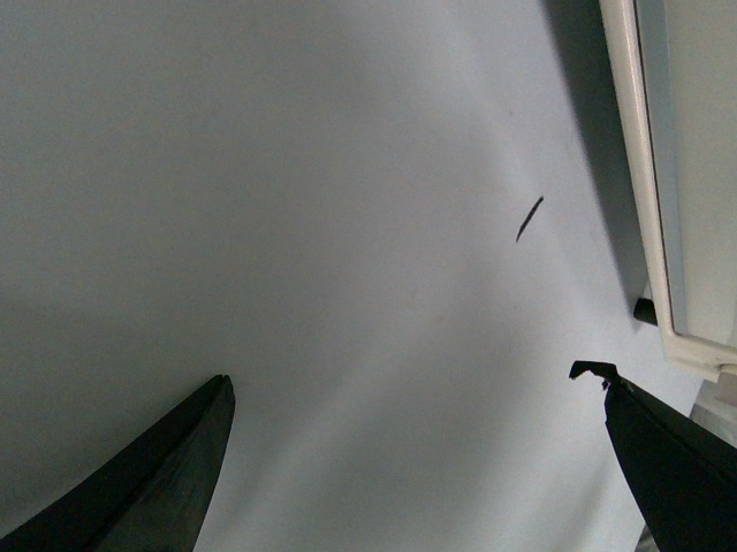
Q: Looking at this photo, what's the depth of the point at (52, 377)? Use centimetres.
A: It's about 7.8 centimetres away.
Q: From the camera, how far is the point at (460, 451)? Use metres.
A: 0.177 metres from the camera.
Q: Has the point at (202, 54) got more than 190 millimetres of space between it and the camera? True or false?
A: false
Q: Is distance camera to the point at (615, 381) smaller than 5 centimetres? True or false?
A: false
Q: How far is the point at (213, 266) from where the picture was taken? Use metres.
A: The depth is 0.092 metres.
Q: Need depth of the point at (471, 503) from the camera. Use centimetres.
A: It's about 19.3 centimetres away.
